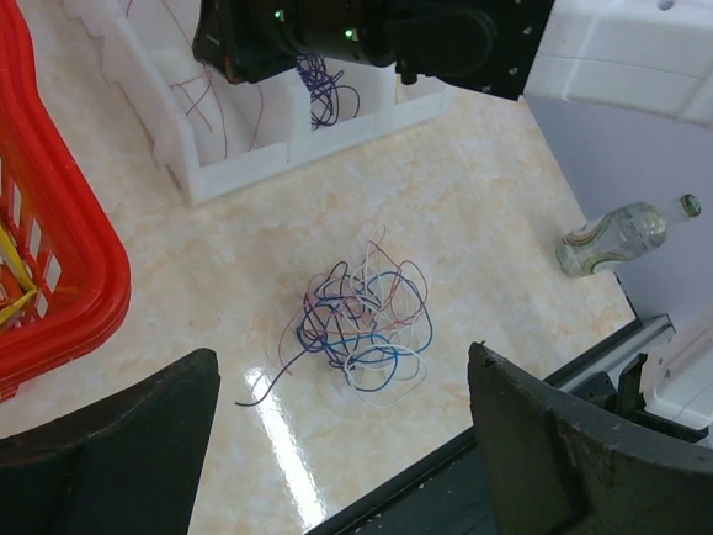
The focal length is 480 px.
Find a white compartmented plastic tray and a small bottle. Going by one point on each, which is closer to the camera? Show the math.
White compartmented plastic tray: pixel (241, 134), depth ≈ 48.0 cm
Small bottle: pixel (631, 231), depth ≈ 57.4 cm
Comparison: 48.0 < 57.4
Closer: white compartmented plastic tray
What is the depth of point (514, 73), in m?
0.25
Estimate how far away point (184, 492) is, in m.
0.12
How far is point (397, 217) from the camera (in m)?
0.55
